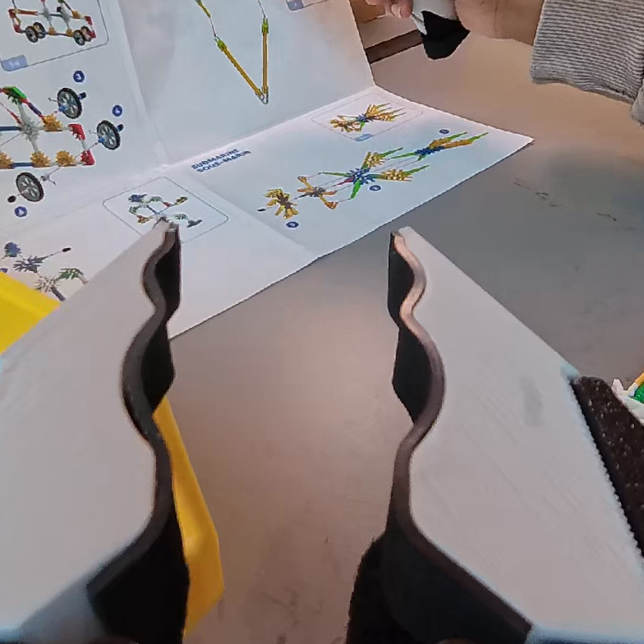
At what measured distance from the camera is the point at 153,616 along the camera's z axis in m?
0.07

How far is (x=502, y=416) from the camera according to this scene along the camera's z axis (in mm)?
89

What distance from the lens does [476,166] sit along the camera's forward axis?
1.353 feet

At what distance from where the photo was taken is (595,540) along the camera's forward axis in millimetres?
73

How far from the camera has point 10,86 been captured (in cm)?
35.6

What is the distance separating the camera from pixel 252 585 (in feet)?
0.68
